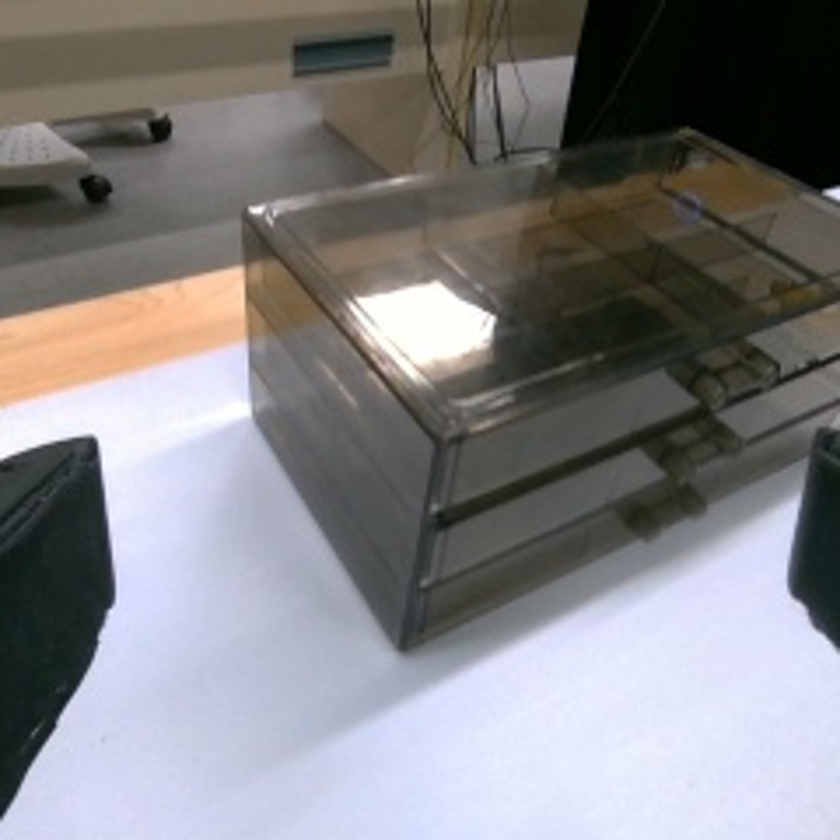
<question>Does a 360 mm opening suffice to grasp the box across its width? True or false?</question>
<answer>true</answer>
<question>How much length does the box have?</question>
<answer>251 mm</answer>
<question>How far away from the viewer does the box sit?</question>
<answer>232 mm</answer>
